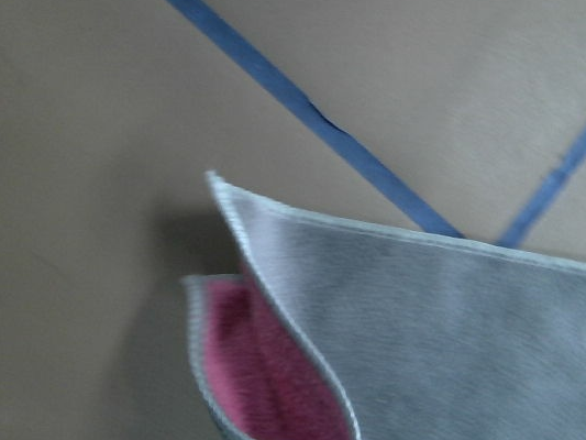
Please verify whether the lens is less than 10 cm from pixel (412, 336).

No

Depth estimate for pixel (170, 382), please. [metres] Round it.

0.22 m

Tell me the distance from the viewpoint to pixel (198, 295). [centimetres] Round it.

22 cm

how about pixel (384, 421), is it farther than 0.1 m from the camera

Yes

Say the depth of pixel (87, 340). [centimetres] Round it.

21 cm

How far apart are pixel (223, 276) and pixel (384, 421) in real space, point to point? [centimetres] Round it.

9 cm

